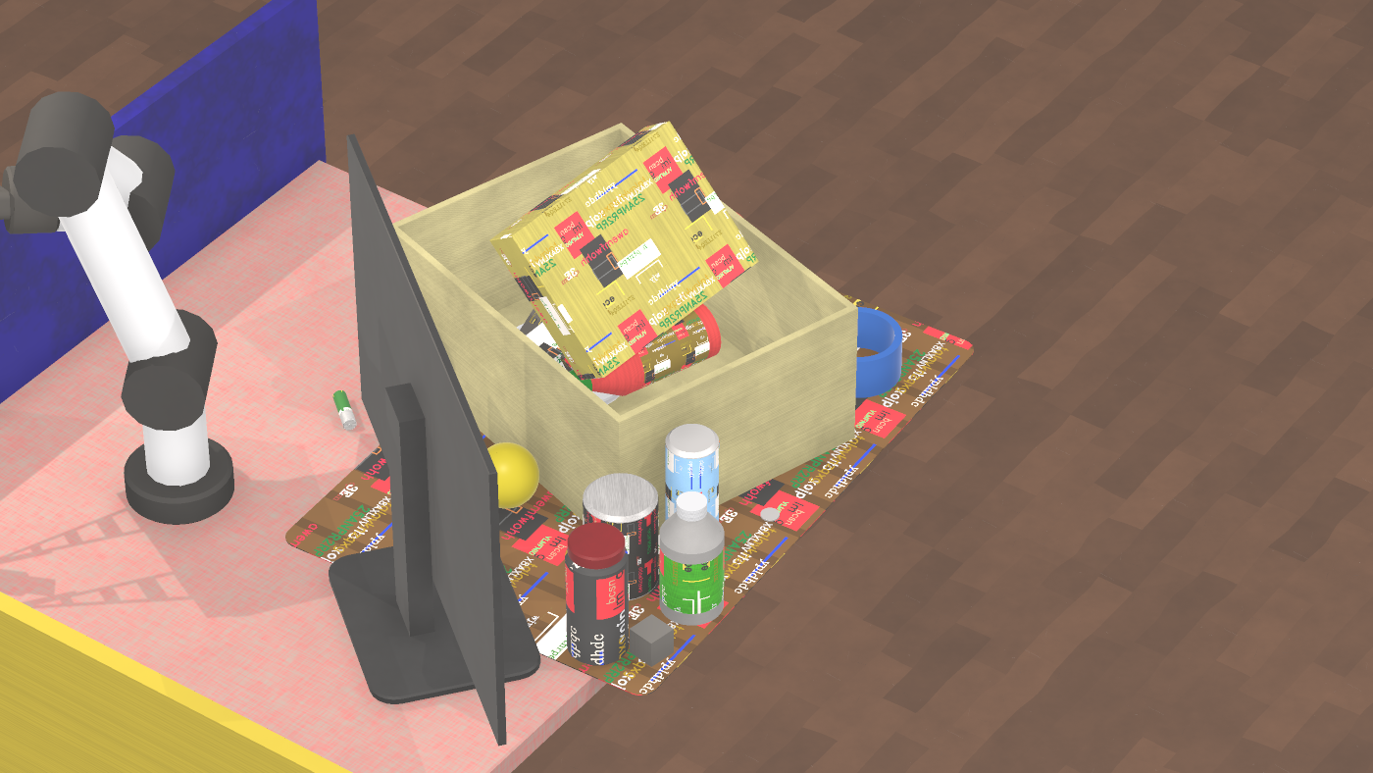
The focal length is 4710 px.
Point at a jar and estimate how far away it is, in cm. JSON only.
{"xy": [596, 593], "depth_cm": 451.0}
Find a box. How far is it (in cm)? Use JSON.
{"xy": [624, 251], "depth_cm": 473.5}
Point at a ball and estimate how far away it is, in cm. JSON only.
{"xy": [514, 474], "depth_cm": 471.6}
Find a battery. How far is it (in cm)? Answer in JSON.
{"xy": [344, 410], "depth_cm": 486.1}
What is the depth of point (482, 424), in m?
4.85
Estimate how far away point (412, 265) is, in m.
4.83
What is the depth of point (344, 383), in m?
4.92
